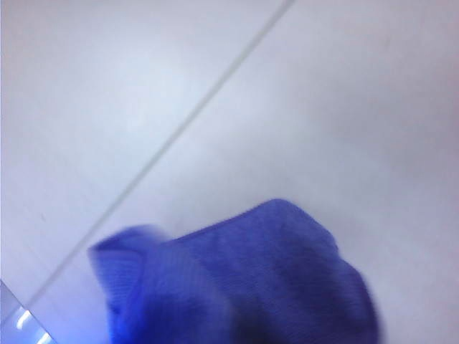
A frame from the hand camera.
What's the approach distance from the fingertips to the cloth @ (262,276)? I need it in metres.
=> 0.098 metres
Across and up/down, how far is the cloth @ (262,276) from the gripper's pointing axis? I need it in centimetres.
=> right 2.7 centimetres, then down 10.5 centimetres
